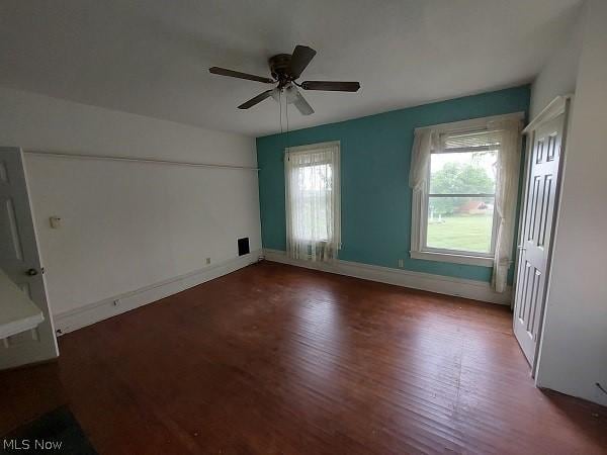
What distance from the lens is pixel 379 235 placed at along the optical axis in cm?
405

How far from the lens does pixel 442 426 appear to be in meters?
1.64

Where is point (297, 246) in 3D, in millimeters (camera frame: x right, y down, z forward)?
(-110, 371, 4953)

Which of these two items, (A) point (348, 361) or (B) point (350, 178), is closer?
(A) point (348, 361)

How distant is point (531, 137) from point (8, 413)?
511 centimetres

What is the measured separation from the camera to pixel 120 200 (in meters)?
3.33

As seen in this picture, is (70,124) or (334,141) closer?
(70,124)

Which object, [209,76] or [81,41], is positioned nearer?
[81,41]

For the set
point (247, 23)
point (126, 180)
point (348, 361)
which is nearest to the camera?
point (247, 23)

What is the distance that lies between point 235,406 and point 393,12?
9.56 ft

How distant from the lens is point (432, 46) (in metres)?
1.97

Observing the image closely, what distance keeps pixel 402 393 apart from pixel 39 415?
2.66 m

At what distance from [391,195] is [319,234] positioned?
4.83ft

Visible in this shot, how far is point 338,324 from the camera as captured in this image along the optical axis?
2.95m

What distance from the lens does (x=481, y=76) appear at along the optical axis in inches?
101

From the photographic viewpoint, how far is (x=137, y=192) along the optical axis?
3484mm

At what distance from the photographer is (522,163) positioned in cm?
294

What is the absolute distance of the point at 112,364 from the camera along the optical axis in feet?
7.68

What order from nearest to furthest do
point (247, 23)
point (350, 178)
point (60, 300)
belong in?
point (247, 23) → point (60, 300) → point (350, 178)

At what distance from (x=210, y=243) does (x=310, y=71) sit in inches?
129

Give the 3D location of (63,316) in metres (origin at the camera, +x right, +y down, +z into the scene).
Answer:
(-2.75, 1.02, 2.86)

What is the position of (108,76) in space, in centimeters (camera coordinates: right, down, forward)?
(-180, -139, 231)

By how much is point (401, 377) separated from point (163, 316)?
2.87 metres
